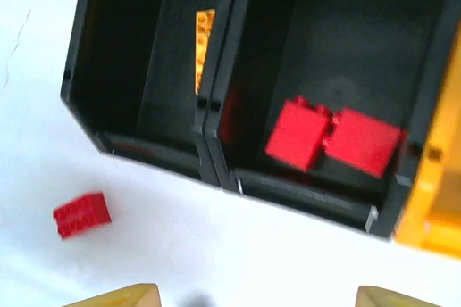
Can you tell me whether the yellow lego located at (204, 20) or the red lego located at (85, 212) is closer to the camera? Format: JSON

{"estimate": "yellow lego"}

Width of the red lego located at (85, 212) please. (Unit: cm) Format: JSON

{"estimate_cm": 3.2}

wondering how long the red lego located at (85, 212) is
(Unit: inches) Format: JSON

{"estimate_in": 2.0}

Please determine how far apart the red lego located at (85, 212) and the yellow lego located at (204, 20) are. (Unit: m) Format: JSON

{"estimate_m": 0.201}

